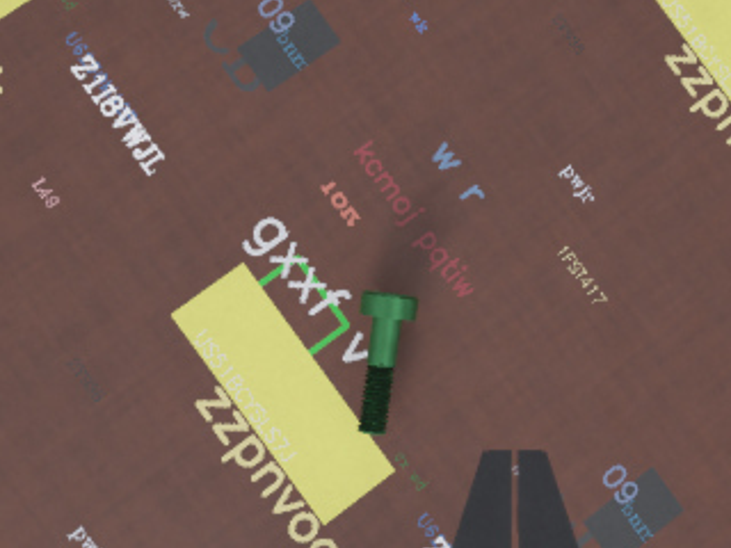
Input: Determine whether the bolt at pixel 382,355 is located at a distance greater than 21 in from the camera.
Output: no
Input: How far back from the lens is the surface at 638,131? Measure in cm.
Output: Its depth is about 29.2 cm.
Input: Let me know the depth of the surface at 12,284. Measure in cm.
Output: Depth: 29.4 cm.
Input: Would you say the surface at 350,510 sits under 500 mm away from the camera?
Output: yes
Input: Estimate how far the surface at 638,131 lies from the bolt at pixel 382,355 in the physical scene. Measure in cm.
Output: The distance is about 9.4 cm.
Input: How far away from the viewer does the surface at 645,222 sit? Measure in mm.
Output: 292 mm, roughly.
